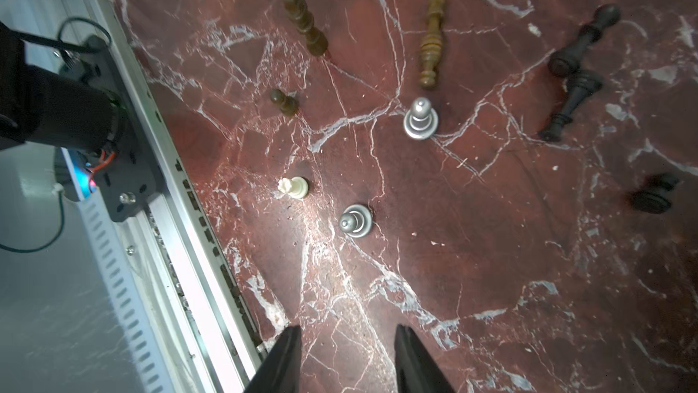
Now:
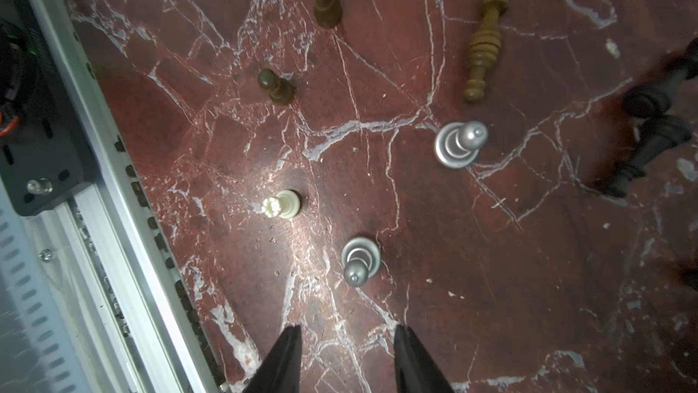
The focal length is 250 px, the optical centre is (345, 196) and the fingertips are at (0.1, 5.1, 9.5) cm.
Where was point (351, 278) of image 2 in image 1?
[348, 238]
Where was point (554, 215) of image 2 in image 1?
[509, 166]
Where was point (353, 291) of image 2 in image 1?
[354, 250]
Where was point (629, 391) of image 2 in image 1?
[603, 311]
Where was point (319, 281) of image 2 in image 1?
[327, 245]
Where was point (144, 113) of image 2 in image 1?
[195, 138]
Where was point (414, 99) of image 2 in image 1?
[385, 94]
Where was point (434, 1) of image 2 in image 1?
[392, 22]
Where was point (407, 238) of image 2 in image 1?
[392, 202]
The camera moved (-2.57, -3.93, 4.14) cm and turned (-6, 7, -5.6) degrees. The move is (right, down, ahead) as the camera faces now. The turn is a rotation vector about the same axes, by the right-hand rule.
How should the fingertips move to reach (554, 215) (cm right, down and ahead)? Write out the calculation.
Match in image 1: (509, 166)
Lens distortion: small
Without the rotation = (509, 166) rotated by (6, -7, 5.6) degrees = (474, 156)
Parallax in x = 474 − 554 = -80 px
Pixels from centre = 474 − 345 = 129 px
Depth = (focal length × move right − pixels from centre × move ahead) ÷ parallax = (250 × (-2.57) − 129 × 4.14) ÷ (-80) = (-642.5 − 534.06) ÷ (-80) = -1176.56 ÷ (-80) = 14.7 cm
Right of the camera = (x − centre x) × depth ÷ focal length = (554 − 345) × 14.7 ÷ 250 = 12.3 cm
Down from the camera = (y − centre y) × depth ÷ focal length = (215 − 196) × 14.7 ÷ 250 = 1.1 cm
From the fingertips = (right, down, depth) − fingertips = (12.3, 1.1, 14.7) − (0.1, 5.1, 9.5) = (12.2, -4.0, 5.2) cm
Between the fingers? no
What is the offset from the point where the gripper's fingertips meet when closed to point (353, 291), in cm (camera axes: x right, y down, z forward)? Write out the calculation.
Match in image 1: (354, 250)
Lens distortion: small
Without the rotation = (354, 250) rotated by (6, -7, 5.6) degrees = (320, 222)
Parallax in y = 222 − 291 = -69 px
Pixels from centre = 222 − 196 = 26 px
Depth = (focal length × move down − pixels from centre × move ahead) ÷ parallax = (250 × (-3.93) − 26 × 4.14) ÷ (-69) = (-982.5 − 107.64) ÷ (-69) = -1090.14 ÷ (-69) = 15.8 cm
Right of the camera ≈ 0.5 cm
Down from the camera ≈ 5.6 cm
From the fingertips = (right, down, depth) − fingertips = (0.5, 5.6, 15.8) − (0.1, 5.1, 9.5) = (0.4, 0.5, 6.3) cm
Between the fingers? no
